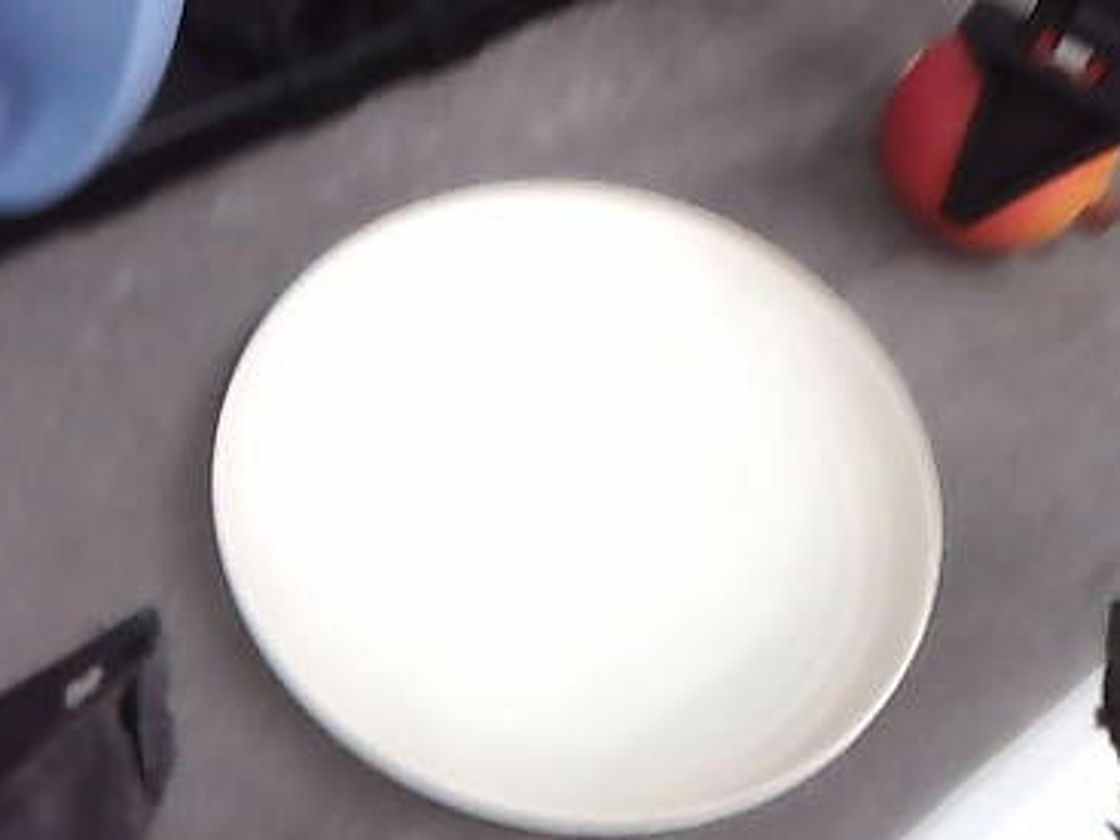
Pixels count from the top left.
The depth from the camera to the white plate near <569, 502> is 408 millimeters.
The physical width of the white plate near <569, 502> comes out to 207 millimeters.
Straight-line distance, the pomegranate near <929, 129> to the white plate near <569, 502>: 180 millimeters.
